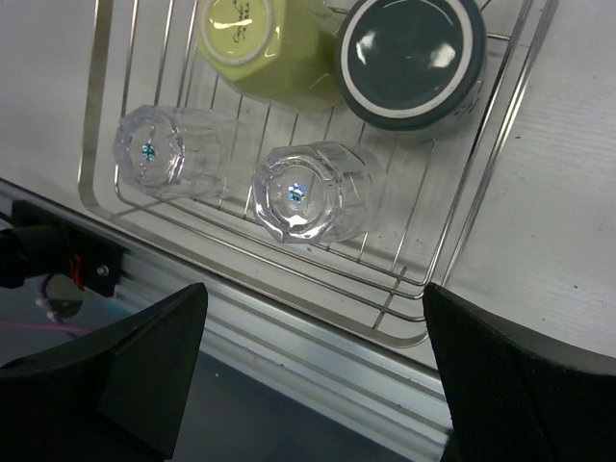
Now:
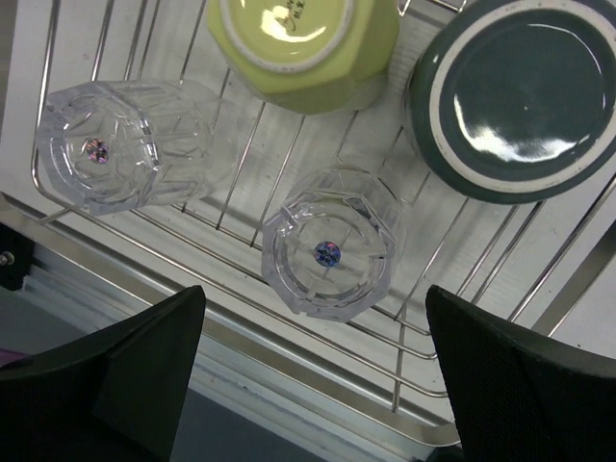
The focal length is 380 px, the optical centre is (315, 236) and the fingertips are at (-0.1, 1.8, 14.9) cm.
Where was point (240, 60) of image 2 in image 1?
[217, 64]
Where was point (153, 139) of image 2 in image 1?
[180, 136]
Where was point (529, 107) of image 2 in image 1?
[411, 55]
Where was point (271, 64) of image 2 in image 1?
[232, 60]
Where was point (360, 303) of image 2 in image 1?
[327, 229]
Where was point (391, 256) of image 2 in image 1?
[340, 185]
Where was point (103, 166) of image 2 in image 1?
[152, 160]
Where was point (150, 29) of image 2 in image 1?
[189, 82]
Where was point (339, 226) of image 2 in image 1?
[305, 173]
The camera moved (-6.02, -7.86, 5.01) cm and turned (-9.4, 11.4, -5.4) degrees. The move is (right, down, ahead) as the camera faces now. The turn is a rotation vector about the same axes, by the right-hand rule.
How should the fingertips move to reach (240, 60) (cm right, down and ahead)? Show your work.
Same point in image 1: (217, 64)
Lens distortion: small
With the camera's turn undone = (217, 64) rotated by (9.4, -11.4, 5.4) degrees = (139, -50)
Disparity in y = -50 - 60 = -110 px
Pixels from centre = -50 - 236 = -286 px
Depth = (focal length × move down - pixels from centre × move ahead) / disparity = (380 × (-7.86) - (-286) × 5.01) / (-110) = (-2986.8 - (-1432.86)) / (-110) = -1553.94 / (-110) = 14.1 cm
Right of the camera = (x - centre x) × depth / focal length = (240 - 315) × 14.1 / 380 = -2.8 cm
Down from the camera = (y - centre y) × depth / focal length = (60 - 236) × 14.1 / 380 = -6.5 cm
From the fingertips = (right, down, depth) - fingertips = (-2.8, -6.5, 14.1) - (-0.1, 1.8, 14.9) = (-2.7, -8.3, -0.8) cm
Would the fingertips close on that exact spot? no
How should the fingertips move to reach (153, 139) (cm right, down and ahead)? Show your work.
Same point in image 1: (180, 136)
Lens distortion: small
With the camera's turn undone = (180, 136) rotated by (9.4, -11.4, 5.4) degrees = (90, 33)
Disparity in y = 33 - 139 = -106 px
Pixels from centre = 33 - 236 = -203 px
Depth = (focal length × move down - pixels from centre × move ahead) / disparity = (380 × (-7.86) - (-203) × 5.01) / (-106) = (-2986.8 - (-1017.03)) / (-106) = -1969.77 / (-106) = 18.6 cm
Right of the camera = (x - centre x) × depth / focal length = (153 - 315) × 18.6 / 380 = -7.9 cm
Down from the camera = (y - centre y) × depth / focal length = (139 - 236) × 18.6 / 380 = -4.7 cm
From the fingertips = (right, down, depth) - fingertips = (-7.9, -4.7, 18.6) - (-0.1, 1.8, 14.9) = (-7.8, -6.5, 3.7) cm
Would the fingertips close on that exact spot? no
